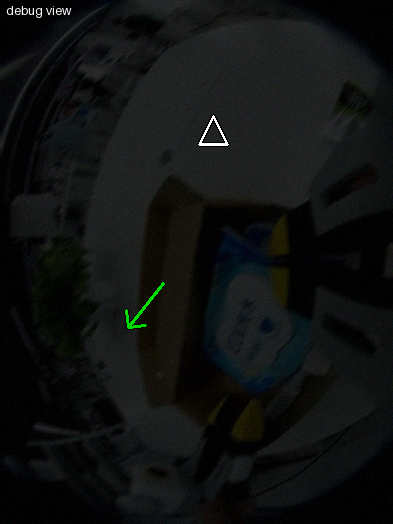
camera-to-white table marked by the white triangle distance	237 millimetres.
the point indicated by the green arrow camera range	473 millimetres.
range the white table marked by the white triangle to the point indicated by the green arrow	542 millimetres.
